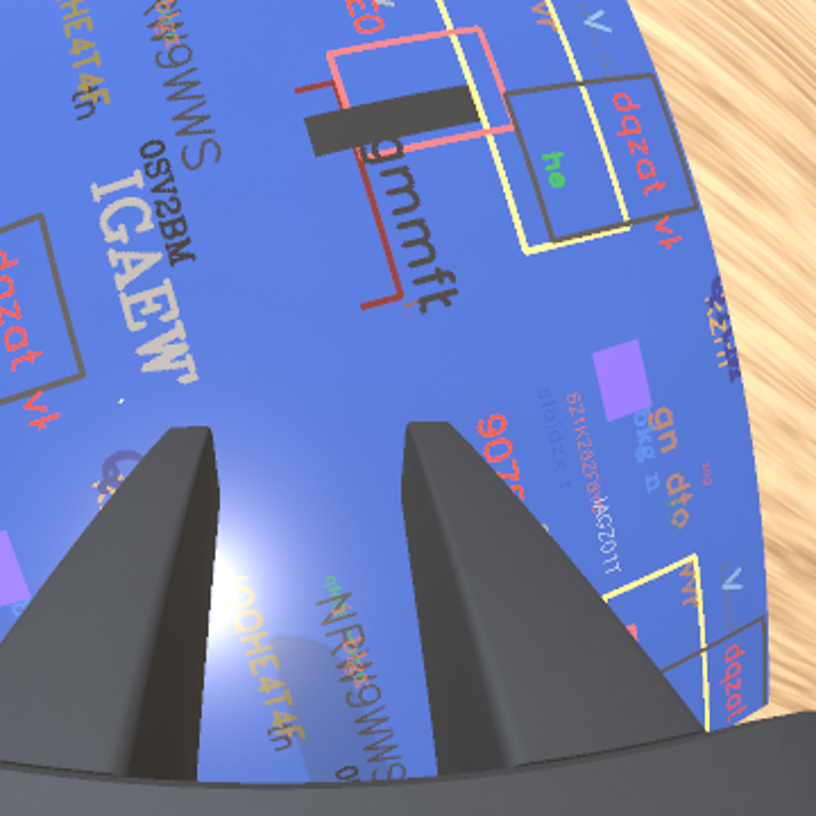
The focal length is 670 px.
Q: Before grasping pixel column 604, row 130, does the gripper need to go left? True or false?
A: False.
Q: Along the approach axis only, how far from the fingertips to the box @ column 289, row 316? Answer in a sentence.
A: Along where the gripper points, the separation between its tips and the box is 2.5 cm.
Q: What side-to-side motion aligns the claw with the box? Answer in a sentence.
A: Measured left/right from the fingertips, the box sits 0.3 cm to the left.
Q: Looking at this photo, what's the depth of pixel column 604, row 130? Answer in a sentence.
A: The distance between the lens and pixel column 604, row 130 is 11.5 cm.
